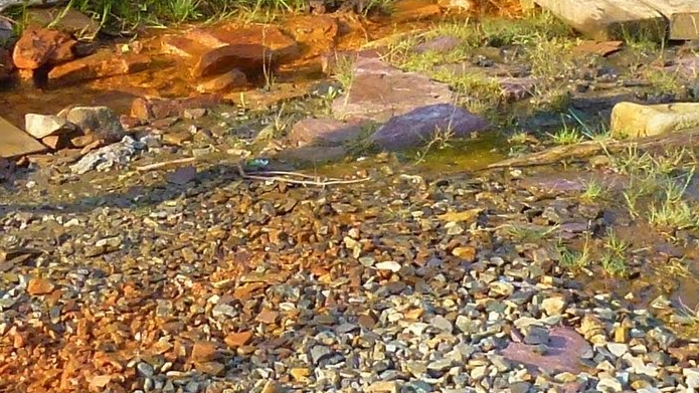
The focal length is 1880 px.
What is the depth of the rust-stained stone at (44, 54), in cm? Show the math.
Endpoints: (11, 53), (75, 53)
Actual span ≈ 23.1 cm
Span in the image = 75 - 11 = 64 px
Distance = focal length × actual span / span in the image = 1880 × 23.1 / 64 = 678.6 cm
